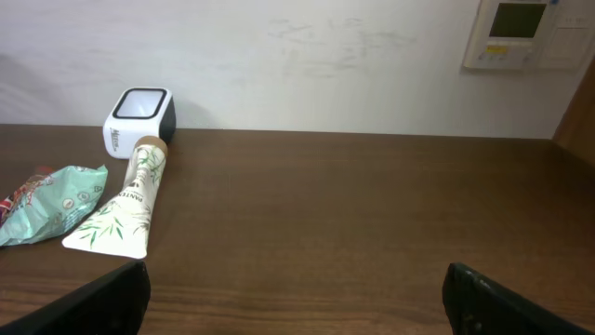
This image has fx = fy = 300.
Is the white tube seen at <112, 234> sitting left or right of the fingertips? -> left
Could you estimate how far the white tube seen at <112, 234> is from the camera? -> ~12.2 inches
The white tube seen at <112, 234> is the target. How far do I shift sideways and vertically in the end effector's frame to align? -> 7.5 inches left, 4.8 inches down
